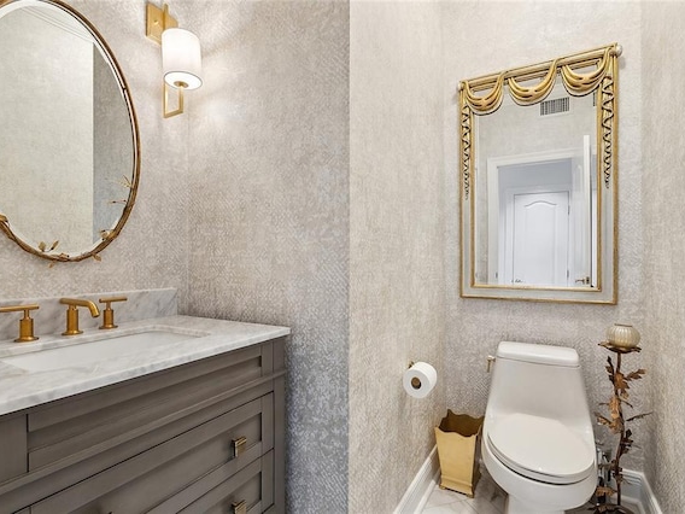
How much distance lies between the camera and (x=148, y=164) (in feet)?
5.07

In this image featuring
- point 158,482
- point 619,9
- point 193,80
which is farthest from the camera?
point 619,9

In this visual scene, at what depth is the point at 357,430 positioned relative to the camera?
1.30 meters

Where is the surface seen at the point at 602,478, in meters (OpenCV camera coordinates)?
(1.25, 1.06, 1.81)

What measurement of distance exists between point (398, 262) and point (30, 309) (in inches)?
50.8

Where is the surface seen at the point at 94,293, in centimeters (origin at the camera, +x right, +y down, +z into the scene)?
(-90, 13, 136)

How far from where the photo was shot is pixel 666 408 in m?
1.56

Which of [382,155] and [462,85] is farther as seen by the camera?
[462,85]

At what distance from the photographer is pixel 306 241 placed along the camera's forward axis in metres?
1.33

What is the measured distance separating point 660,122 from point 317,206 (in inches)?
59.9

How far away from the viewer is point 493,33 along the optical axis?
7.10 ft

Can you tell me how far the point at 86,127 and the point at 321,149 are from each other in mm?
844

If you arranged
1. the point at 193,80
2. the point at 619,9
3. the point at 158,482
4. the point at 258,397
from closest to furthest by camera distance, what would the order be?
the point at 158,482
the point at 258,397
the point at 193,80
the point at 619,9

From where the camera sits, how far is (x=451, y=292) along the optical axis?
2.26m

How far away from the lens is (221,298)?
156 centimetres

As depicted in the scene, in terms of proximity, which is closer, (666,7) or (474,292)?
(666,7)

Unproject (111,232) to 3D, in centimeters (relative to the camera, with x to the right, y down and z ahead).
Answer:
(-86, -9, 141)

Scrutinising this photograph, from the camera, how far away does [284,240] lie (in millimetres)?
1388

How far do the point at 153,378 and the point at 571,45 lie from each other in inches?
96.0

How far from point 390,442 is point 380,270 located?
714 mm

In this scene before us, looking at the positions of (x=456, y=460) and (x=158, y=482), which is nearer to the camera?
(x=158, y=482)

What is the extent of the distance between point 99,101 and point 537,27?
220cm

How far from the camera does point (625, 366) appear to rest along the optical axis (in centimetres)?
188
